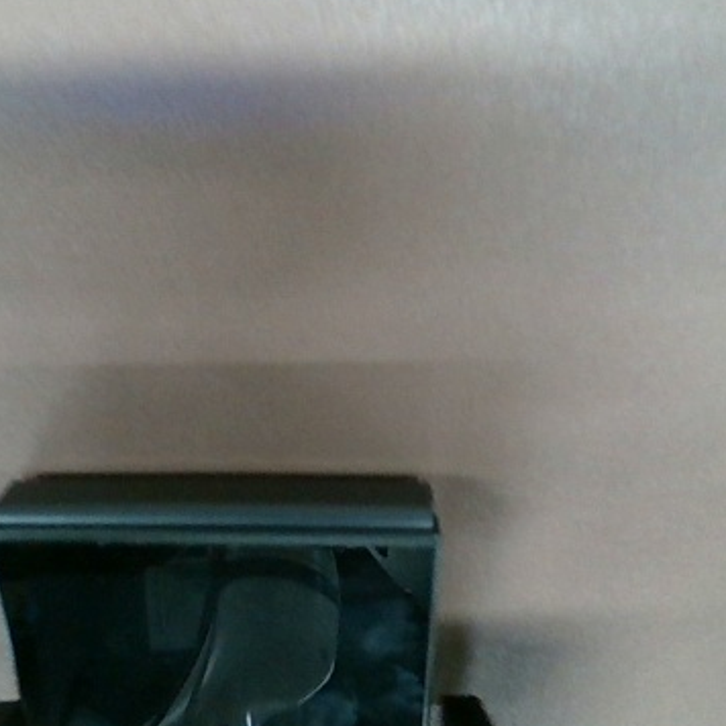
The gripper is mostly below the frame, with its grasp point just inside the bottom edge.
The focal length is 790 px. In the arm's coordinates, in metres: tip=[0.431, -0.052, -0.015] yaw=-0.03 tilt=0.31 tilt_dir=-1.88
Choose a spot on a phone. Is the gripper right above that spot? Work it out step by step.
Phone: at (217, 678)
Where the gripper would land: (234, 720)
Offset right in the image ~ 0.000 m
Offset up in the image ~ 0.029 m
Image right, in the arm's axes = (cos(yaw), sin(yaw)) = (cos(-0.03), sin(-0.03)) = (1.000, -0.030)
Image up, in the arm's axes = (-sin(yaw), cos(yaw)) = (0.030, 1.000)
Move = offset right * image right + offset up * image up = 0.000 * (1.000, -0.030) + 0.029 * (0.030, 1.000) = (0.001, 0.029) m
Goal = tip + move = (0.431, -0.052) + (0.001, 0.029) = (0.432, -0.023) m
Distance to move = sqrt(0.001**2 + 0.029**2) = 0.029 m
Lined up (within 0.02 m)? 0.029 >= 0.02, so no
